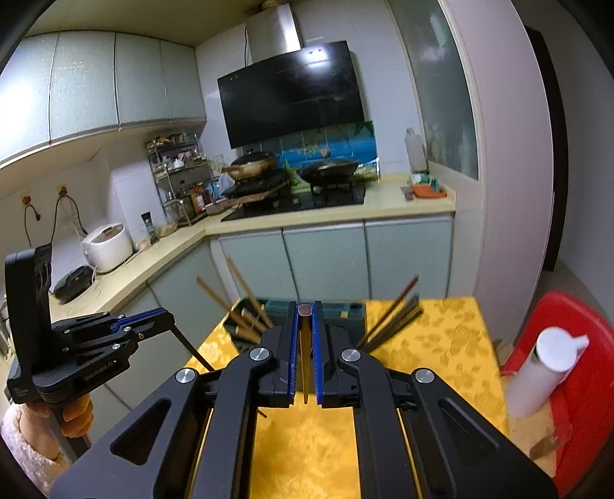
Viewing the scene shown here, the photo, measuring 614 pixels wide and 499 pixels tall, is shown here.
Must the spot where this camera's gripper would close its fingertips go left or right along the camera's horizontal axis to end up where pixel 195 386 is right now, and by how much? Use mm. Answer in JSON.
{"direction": "left", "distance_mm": 34}

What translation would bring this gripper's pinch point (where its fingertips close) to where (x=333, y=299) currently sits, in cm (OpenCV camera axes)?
(14.0, 19.6, 101.6)

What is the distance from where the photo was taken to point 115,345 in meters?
0.118

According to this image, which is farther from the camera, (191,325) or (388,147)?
(388,147)

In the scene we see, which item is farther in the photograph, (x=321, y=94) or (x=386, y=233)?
(x=321, y=94)

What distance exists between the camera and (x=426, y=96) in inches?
35.01

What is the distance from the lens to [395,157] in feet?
4.150

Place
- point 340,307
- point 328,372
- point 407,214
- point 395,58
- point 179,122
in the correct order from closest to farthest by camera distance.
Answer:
point 328,372
point 340,307
point 407,214
point 395,58
point 179,122

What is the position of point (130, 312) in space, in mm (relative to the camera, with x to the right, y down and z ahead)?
(-665, 230, 700)

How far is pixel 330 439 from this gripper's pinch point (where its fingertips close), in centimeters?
29.1

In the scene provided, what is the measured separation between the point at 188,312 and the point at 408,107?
64.08 inches

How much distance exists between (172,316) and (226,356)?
34.6cm

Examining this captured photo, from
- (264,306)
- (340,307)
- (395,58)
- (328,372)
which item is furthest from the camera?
(395,58)

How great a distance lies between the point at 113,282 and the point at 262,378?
1052mm

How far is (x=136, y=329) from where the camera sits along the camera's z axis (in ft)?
0.495

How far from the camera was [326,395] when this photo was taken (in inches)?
2.45

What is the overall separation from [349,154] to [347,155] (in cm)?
1.5

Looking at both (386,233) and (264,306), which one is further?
(386,233)

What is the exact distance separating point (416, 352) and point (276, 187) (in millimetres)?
1096

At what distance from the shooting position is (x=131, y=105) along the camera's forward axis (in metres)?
0.809

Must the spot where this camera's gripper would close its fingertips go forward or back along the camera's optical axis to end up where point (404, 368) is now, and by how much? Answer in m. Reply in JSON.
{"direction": "forward", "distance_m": 0.235}

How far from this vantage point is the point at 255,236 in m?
1.096

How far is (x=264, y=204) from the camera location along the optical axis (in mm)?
1266

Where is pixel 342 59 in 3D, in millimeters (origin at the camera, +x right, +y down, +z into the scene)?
(206, -1045, 959)

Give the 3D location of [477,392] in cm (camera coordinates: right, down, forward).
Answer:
(28.9, 23.5, 26.3)

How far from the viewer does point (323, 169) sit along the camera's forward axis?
1.010 metres

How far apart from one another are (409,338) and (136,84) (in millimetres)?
1634
